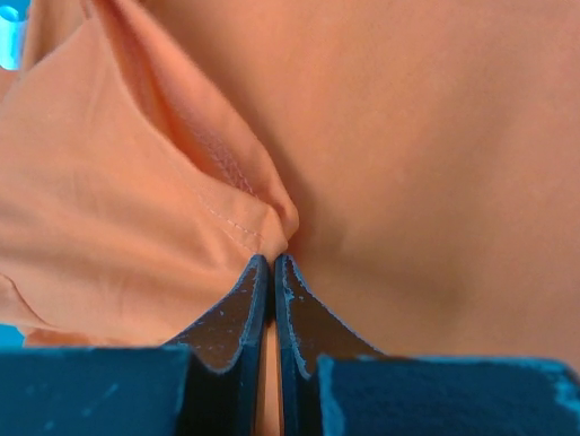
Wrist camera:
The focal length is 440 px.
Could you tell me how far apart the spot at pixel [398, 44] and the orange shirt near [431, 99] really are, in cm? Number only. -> 2
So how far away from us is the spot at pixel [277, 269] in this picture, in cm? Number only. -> 13
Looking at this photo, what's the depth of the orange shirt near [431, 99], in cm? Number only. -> 13
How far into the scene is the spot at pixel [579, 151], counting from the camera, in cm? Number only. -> 12
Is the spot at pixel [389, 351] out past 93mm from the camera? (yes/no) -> Yes.
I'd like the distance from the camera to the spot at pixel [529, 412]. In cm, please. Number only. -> 3
